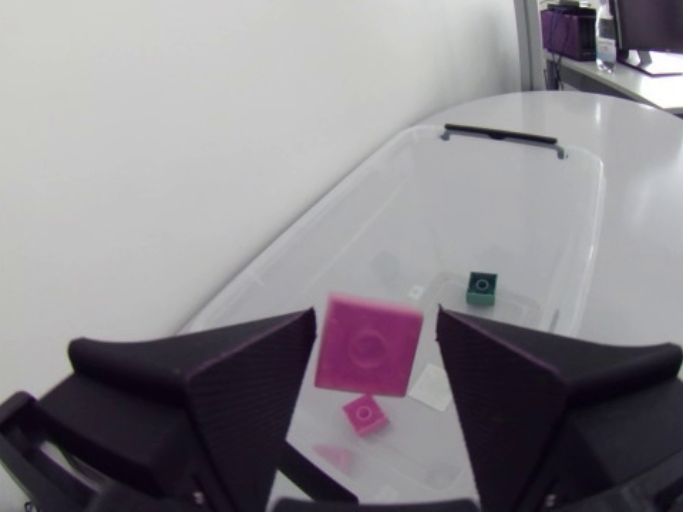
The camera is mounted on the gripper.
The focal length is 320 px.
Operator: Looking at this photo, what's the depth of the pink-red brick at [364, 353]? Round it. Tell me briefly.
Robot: 0.10 metres or so.
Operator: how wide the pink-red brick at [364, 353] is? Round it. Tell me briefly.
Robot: Looks like 0.03 metres.
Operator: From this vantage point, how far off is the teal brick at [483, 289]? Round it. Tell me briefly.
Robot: About 0.33 metres.
